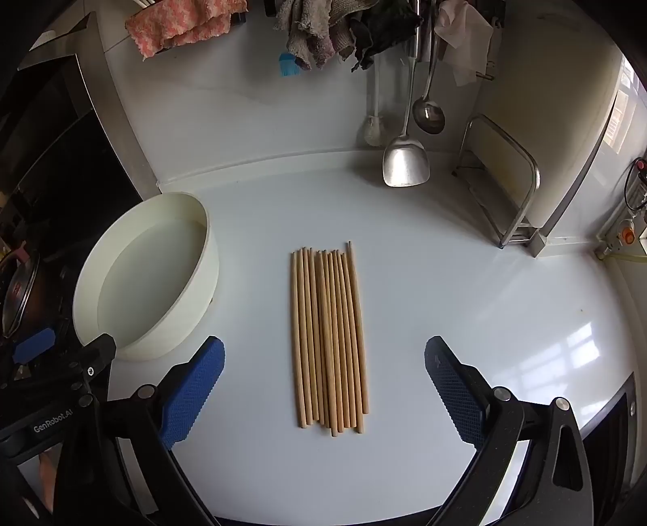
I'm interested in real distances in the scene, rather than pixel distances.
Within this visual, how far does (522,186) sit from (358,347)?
0.357 m

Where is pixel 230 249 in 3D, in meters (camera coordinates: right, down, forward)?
(-0.151, -0.043, 0.380)

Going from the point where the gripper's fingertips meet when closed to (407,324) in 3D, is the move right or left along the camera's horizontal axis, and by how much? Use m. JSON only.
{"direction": "right", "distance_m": 0.104}

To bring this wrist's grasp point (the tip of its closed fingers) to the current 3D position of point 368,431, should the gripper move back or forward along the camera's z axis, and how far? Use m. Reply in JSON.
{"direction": "forward", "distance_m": 0.102}

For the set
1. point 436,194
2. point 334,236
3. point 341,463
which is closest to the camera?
point 341,463

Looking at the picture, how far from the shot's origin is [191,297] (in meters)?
0.261

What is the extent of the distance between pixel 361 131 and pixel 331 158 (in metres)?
0.084

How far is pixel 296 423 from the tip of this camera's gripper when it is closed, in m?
0.172

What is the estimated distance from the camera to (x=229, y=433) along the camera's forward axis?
23.2cm

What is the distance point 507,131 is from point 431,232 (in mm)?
230

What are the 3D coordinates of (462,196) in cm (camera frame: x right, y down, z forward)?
(27.8, -16.1, 42.9)

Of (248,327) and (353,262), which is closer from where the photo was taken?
(248,327)

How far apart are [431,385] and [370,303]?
13.1 centimetres

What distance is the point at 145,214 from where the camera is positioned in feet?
1.214

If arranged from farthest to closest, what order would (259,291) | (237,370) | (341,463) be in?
(259,291)
(237,370)
(341,463)

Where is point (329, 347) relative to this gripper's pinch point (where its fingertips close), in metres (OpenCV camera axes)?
(0.005, 0.045, 0.149)

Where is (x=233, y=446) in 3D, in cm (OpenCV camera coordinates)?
(-10.4, 19.6, 22.4)

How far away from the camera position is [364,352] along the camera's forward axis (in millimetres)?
280

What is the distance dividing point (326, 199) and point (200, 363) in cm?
38.8

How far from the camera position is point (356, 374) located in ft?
0.867

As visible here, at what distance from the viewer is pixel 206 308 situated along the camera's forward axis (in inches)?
12.11

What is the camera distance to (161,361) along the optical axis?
0.916 feet

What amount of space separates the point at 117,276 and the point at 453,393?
1.628 ft

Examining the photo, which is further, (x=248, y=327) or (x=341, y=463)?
(x=248, y=327)

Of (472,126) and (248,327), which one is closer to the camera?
(248,327)

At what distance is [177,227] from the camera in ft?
1.257

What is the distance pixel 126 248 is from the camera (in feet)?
1.214
